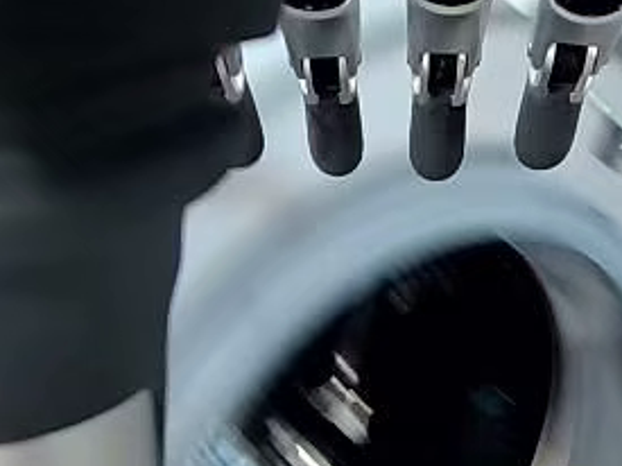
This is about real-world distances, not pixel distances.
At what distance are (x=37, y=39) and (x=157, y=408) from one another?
0.127 feet

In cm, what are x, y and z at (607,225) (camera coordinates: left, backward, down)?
(-14.0, -33.1, -0.4)

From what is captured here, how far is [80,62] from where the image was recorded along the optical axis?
0.06 meters

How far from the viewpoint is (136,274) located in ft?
0.22

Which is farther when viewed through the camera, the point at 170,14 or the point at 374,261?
the point at 374,261

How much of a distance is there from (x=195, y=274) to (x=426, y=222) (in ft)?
0.31

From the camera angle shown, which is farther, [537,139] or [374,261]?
[374,261]

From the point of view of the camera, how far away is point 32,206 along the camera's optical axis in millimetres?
57

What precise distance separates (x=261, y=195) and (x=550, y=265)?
0.574ft

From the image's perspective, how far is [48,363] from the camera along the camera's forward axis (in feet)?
0.21

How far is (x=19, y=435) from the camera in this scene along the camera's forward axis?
0.213 ft

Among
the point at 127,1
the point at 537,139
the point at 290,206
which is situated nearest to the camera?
the point at 127,1

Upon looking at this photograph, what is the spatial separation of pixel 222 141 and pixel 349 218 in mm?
195

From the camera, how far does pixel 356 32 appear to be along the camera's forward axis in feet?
0.51

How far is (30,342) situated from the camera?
62 millimetres

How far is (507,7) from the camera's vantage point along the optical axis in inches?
10.99

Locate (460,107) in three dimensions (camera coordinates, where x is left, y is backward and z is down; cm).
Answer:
(-3.5, -17.2, -2.9)

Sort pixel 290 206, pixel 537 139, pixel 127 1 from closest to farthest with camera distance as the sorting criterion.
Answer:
pixel 127 1 < pixel 537 139 < pixel 290 206

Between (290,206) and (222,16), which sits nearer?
(222,16)

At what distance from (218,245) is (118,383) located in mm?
172

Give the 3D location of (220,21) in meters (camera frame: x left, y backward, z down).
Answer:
(0.007, -0.065, -0.017)

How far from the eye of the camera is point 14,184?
0.184ft
